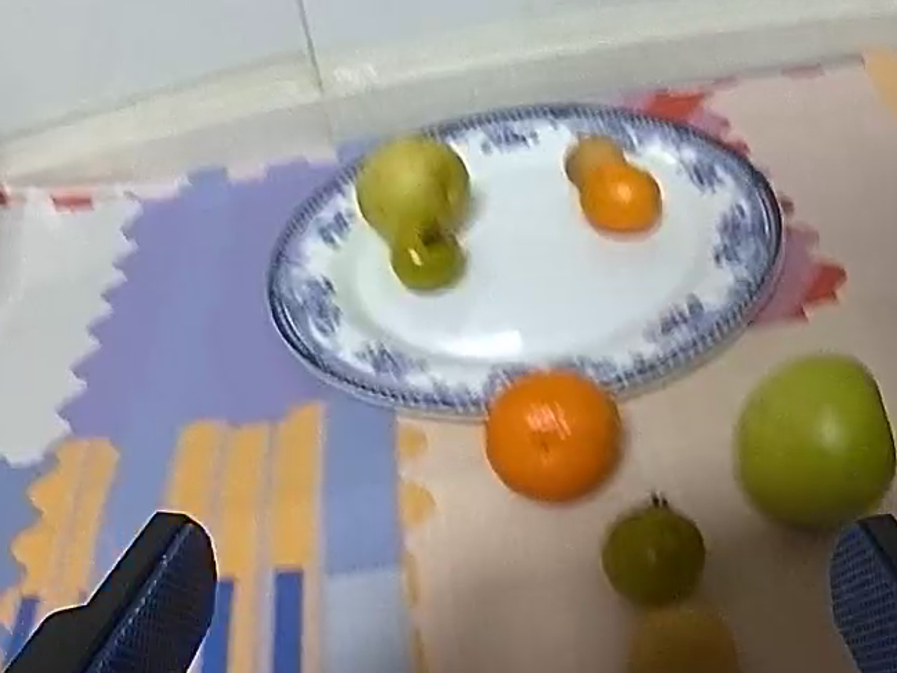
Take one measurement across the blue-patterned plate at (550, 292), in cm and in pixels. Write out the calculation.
Physical size ≈ 21.5 cm
Opposite edges: (270, 293), (781, 222)
Size in pixels = √((781 - 270)² + (293 - 222)²) = 516 px
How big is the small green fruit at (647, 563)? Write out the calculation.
Physical size ≈ 2.7 cm
Opposite edges: (618, 592), (690, 521)
Size in pixels = √((690 - 618)² + (592 - 521)²) = 101 px
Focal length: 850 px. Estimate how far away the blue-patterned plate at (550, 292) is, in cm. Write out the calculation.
Depth = focal length × physical size / size in pixels = 850 × 21.5 / 516 = 35.4 cm
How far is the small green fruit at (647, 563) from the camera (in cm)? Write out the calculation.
Depth = focal length × physical size / size in pixels = 850 × 2.7 / 101 = 22.7 cm
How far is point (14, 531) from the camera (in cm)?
26.9
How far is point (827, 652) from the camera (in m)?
0.202
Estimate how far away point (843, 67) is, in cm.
45.6
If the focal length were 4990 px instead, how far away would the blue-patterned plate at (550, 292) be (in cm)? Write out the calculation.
Depth = focal length × physical size / size in pixels = 4990 × 21.5 / 516 = 207.9 cm
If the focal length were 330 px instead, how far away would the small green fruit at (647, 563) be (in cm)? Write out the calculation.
Depth = focal length × physical size / size in pixels = 330 × 2.7 / 101 = 8.8 cm
